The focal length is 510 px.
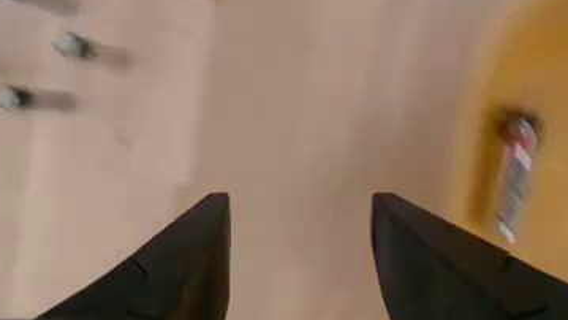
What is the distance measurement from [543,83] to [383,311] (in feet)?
0.378

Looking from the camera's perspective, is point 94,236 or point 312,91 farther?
point 94,236

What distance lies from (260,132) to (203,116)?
0.095 ft

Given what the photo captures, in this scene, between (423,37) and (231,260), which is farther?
(231,260)

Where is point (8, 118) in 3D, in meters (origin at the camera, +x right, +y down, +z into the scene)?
(-0.147, -0.022, 0.264)

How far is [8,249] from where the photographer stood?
266mm

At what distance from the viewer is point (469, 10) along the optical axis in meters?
0.214

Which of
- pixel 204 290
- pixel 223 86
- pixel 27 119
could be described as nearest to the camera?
pixel 204 290

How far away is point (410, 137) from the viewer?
22.1 centimetres

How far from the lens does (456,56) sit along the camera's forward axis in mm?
216

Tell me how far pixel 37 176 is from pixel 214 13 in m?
0.126

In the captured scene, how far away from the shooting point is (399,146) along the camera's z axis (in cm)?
22.2

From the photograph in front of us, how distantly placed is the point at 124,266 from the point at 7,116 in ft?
0.761

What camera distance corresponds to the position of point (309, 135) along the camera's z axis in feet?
0.755

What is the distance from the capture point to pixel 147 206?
248 millimetres

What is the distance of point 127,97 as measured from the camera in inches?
9.78

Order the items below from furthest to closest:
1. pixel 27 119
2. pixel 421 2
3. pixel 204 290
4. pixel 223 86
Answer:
pixel 27 119
pixel 223 86
pixel 421 2
pixel 204 290

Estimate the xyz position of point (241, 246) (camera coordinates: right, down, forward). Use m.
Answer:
(-0.020, 0.040, 0.239)

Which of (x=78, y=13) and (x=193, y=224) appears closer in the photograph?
(x=193, y=224)

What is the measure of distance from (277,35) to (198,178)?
0.076m

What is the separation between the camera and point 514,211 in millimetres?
214

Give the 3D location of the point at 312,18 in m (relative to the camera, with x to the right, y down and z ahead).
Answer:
(0.012, -0.064, 0.228)

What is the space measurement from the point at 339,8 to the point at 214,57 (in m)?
0.062
